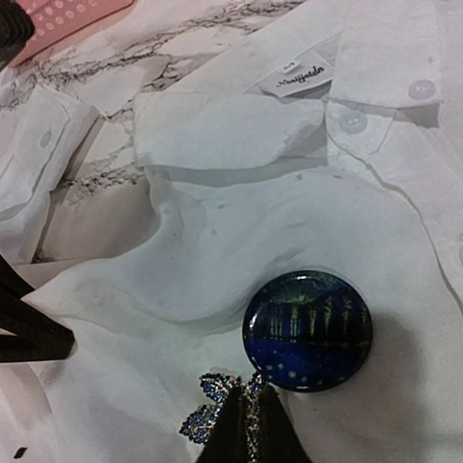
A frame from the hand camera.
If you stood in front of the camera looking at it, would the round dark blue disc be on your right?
no

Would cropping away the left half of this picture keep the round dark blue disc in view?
yes

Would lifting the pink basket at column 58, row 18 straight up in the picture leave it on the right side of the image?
no

